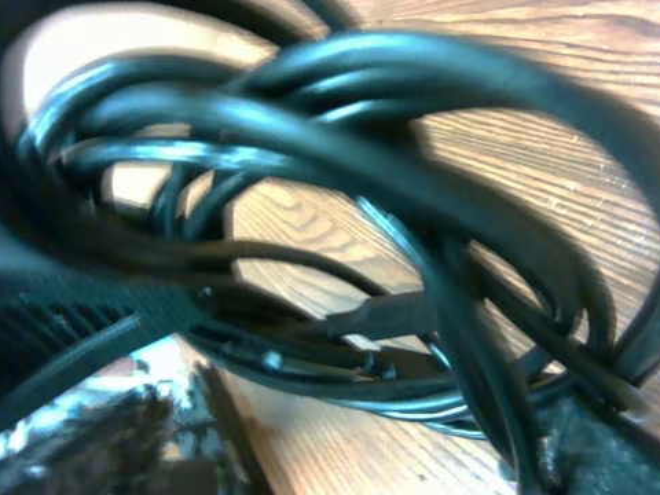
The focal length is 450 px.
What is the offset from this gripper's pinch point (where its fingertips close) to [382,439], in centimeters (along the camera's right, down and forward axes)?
(2.4, 8.0, 16.9)

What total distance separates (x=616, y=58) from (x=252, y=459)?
0.373m

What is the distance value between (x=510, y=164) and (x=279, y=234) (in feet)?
0.804

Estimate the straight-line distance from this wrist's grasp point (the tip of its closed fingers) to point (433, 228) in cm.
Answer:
4.2

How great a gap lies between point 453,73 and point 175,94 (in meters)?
0.042

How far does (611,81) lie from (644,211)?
6.3cm

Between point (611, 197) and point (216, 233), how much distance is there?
16.3 centimetres

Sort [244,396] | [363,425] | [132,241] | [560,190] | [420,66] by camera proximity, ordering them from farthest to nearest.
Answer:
[244,396]
[363,425]
[560,190]
[132,241]
[420,66]

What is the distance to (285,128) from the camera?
6.9 centimetres

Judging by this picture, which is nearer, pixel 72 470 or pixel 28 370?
pixel 72 470

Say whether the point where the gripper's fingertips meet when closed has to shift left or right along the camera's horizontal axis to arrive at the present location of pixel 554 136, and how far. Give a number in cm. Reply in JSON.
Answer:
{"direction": "right", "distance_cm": 10.0}

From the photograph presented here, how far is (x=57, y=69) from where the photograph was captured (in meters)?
0.670

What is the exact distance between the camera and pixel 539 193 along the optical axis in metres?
0.206

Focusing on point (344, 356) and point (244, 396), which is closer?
point (344, 356)

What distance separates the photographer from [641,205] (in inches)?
6.59

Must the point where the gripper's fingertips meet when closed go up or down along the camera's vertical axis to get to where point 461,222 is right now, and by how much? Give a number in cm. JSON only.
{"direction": "up", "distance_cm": 3.9}

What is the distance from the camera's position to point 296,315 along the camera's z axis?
0.418ft

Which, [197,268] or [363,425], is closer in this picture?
[197,268]

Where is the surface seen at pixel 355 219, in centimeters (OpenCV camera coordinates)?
(1.9, -2.1, 32.7)

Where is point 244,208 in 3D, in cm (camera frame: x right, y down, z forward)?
(-9.5, -4.4, 50.8)

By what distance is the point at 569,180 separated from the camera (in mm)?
194

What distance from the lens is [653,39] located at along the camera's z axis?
0.174 metres

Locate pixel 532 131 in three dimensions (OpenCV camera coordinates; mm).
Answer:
(102, -58, 215)

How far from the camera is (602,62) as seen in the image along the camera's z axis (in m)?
0.191

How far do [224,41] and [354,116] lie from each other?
703 mm

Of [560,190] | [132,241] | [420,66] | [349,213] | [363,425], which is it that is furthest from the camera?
[349,213]

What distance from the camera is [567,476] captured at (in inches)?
3.34
